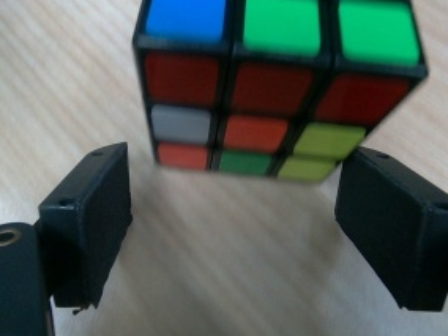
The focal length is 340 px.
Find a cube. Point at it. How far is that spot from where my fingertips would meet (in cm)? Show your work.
Where the fingertips would meet: at (226, 172), depth ≈ 11.2 cm
Cube: at (276, 65), depth ≈ 6.4 cm
Forward = object depth - fingertip depth = 6.4 - 11.2 = -4.8 cm
Right of the fingertips ≈ 0.6 cm
Down from the fingertips ≈ -2.3 cm
Straight-line distance = √(forward² + right² + down²) = √((-4.8)² + 0.6² + (-2.3)²) = 5.4 cm
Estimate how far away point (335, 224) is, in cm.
10.6
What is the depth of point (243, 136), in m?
0.09
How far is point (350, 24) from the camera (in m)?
0.07
